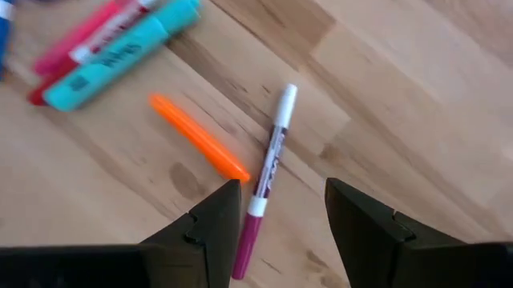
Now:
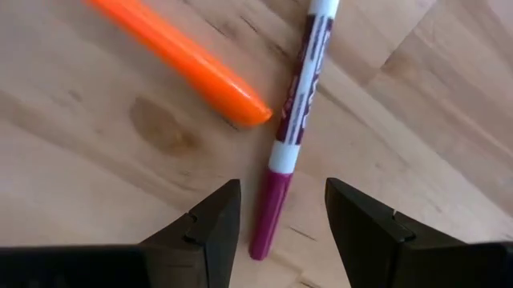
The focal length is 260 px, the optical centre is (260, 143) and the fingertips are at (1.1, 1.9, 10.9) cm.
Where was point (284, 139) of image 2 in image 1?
[256, 194]
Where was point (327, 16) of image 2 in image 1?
[281, 126]
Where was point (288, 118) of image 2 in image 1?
[258, 180]
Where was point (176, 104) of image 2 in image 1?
[197, 169]
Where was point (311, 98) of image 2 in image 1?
[273, 170]
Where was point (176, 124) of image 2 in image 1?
[196, 181]
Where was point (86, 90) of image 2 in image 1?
[149, 156]
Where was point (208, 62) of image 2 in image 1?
[214, 145]
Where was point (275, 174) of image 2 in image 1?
[251, 217]
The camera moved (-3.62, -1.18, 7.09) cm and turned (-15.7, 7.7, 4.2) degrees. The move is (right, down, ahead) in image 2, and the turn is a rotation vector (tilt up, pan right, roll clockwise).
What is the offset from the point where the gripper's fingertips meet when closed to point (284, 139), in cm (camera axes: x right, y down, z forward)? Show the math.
Same point in image 1: (256, 194)
Lens distortion: small
Corrected for the turn = (256, 194) rotated by (15.7, -7.7, -4.2) degrees = (222, 124)
Parallax in x = 222 - 284 = -62 px
Pixels from centre = 222 - 260 = -38 px
Depth = (focal length * move right - pixels from centre * move ahead) / parallax = (260 * (-3.62) - (-38) * 7.09) / (-62) = (-941.2 - (-269.42)) / (-62) = -671.78 / (-62) = 10.8 cm
Right of the camera = (x - centre x) * depth / focal length = (284 - 260) * 10.8 / 260 = 1.0 cm
Down from the camera = (y - centre y) * depth / focal length = (139 - 143) * 10.8 / 260 = -0.2 cm
Offset = (right, down, depth) - fingertips = (1.0, -0.2, 10.8) - (1.1, 1.9, 10.9) = (-0.1, -2.1, -0.1) cm
Would closing now pinch that exact spot? no
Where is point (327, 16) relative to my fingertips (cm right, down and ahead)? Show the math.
Same point in image 1: (281, 126)
Lens distortion: small
Corrected for the turn = (281, 126) rotated by (15.7, -7.7, -4.2) degrees = (242, 51)
Parallax in x = 242 - 327 = -85 px
Pixels from centre = 242 - 260 = -18 px
Depth = (focal length * move right - pixels from centre * move ahead) / parallax = (260 * (-3.62) - (-18) * 7.09) / (-85) = (-941.2 - (-127.62)) / (-85) = -813.58 / (-85) = 9.6 cm
Right of the camera = (x - centre x) * depth / focal length = (327 - 260) * 9.6 / 260 = 2.5 cm
Down from the camera = (y - centre y) * depth / focal length = (16 - 143) * 9.6 / 260 = -4.7 cm
Offset = (right, down, depth) - fingertips = (2.5, -4.7, 9.6) - (1.1, 1.9, 10.9) = (1.4, -6.6, -1.3) cm
Would closing now pinch that exact spot? no
